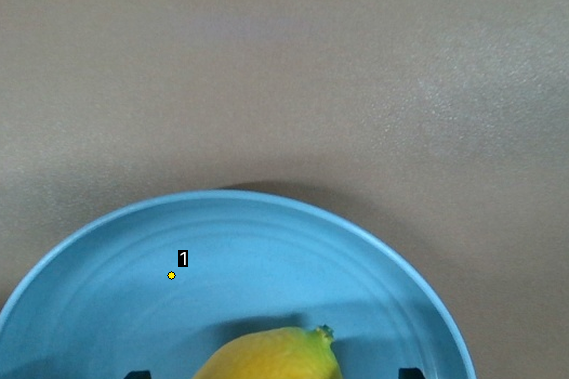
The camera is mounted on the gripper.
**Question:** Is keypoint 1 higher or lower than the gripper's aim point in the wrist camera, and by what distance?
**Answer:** Moving 3.6 centimeters up aligns it.

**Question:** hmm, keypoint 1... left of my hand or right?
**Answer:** Hmm, left.

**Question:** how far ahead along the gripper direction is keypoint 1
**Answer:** 1.5 centimeters more.

